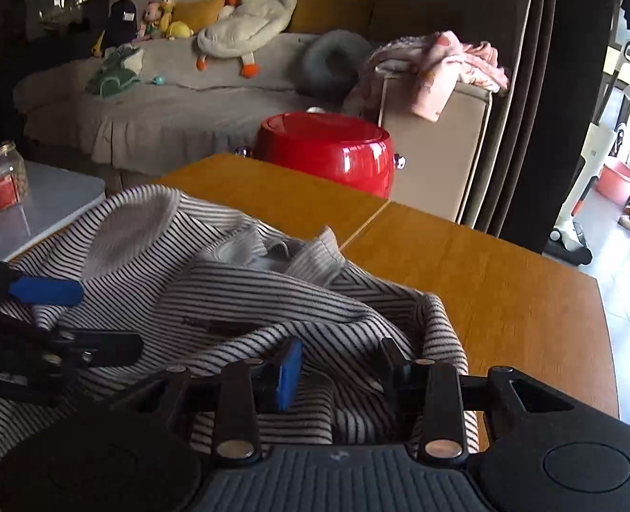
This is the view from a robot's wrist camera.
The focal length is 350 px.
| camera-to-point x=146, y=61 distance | 1.73m |
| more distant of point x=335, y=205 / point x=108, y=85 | point x=108, y=85 |
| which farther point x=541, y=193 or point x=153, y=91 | point x=153, y=91 |
